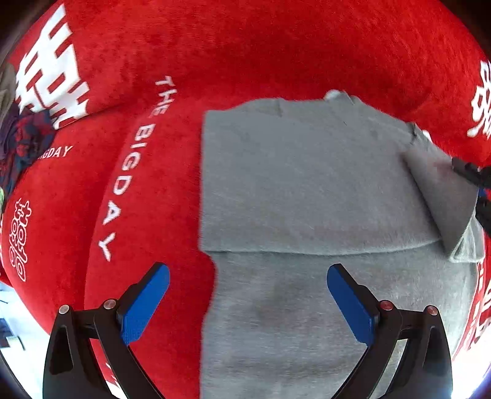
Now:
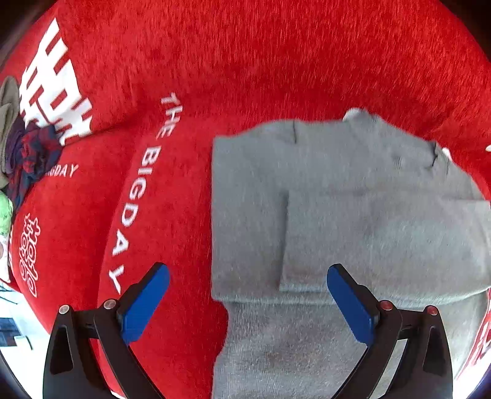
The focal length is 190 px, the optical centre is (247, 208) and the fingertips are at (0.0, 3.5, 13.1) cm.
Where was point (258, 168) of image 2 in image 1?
[246, 138]
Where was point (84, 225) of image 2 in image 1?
[76, 201]
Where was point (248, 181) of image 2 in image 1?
[236, 150]
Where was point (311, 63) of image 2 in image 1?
[296, 50]
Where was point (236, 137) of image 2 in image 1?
[226, 112]
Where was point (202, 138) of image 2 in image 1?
[195, 115]
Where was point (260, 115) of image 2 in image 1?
[248, 94]
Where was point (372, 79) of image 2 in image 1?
[351, 63]
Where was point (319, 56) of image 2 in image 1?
[302, 43]
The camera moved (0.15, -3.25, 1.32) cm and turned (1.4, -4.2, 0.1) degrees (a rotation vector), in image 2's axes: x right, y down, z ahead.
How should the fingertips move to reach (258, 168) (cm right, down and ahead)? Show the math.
Same point in image 1: (246, 138)
Lens distortion: too large to triangulate
Depth ≈ 17.3 cm
Right of the camera = (x − centre x) × depth ÷ focal length = (258 − 247) × 17.3 ÷ 190 = 1.0 cm
Down from the camera = (y − centre y) × depth ÷ focal length = (168 − 208) × 17.3 ÷ 190 = -3.6 cm
From the fingertips = (right, down, depth) − fingertips = (1.0, -3.6, 17.3) − (0.0, 3.5, 13.1) = (1.0, -7.1, 4.2) cm
Between the fingers? no
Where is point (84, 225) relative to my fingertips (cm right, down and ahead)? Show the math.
Same point in image 1: (76, 201)
Lens distortion: too large to triangulate
Depth ≈ 21.1 cm
Right of the camera ≈ -24.9 cm
Down from the camera ≈ 2.7 cm
From the fingertips = (right, down, depth) − fingertips = (-24.9, 2.7, 21.1) − (0.0, 3.5, 13.1) = (-24.9, -0.8, 8.0) cm
Between the fingers? no
